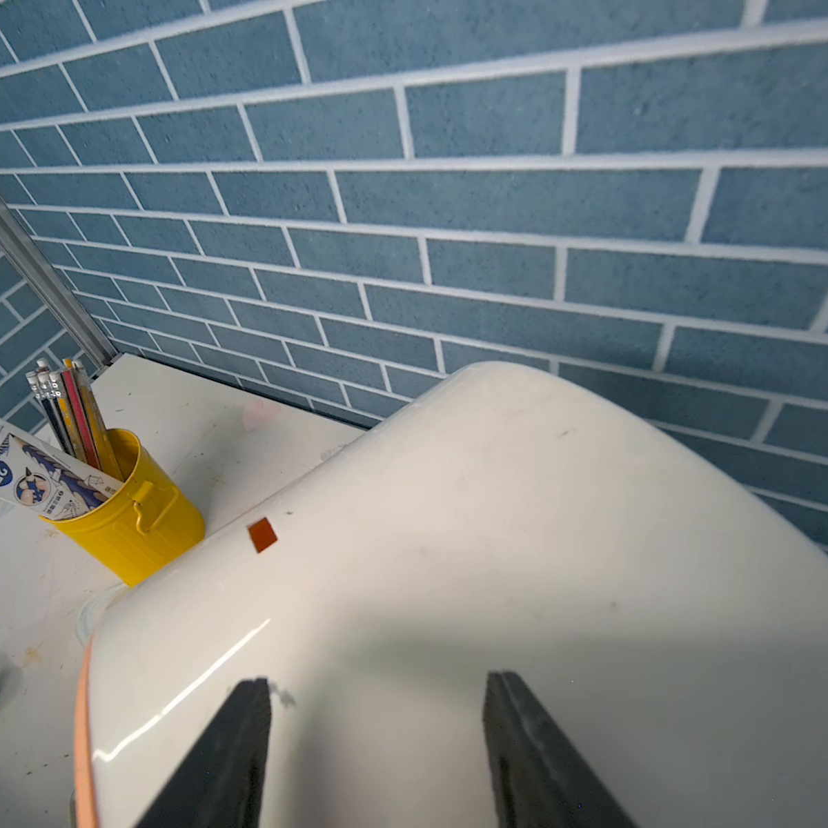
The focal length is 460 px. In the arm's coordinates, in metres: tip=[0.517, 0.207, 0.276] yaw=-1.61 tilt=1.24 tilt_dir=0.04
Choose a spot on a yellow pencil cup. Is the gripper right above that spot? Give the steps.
Yellow pencil cup: pixel (144, 527)
Going straight down, the gripper lands at: (376, 706)
Gap right in the picture ≈ -0.234 m
Gap up in the picture ≈ 0.185 m
Picture right, in the arm's axes = (cos(yaw), sin(yaw)) = (cos(-1.61), sin(-1.61)) = (-0.039, -0.999)
Picture up, in the arm's axes = (-sin(yaw), cos(yaw)) = (0.999, -0.039)
Move = gap right * picture right + gap up * picture up = -0.234 * (-0.039, -0.999) + 0.185 * (0.999, -0.039) = (0.194, 0.227) m
Target = tip + move = (0.517, 0.207) + (0.194, 0.227) = (0.711, 0.434) m
Distance to move = sqrt(0.194^2 + 0.227^2) = 0.299 m
Lined up (within 0.02 m)? 0.299 >= 0.02, so no
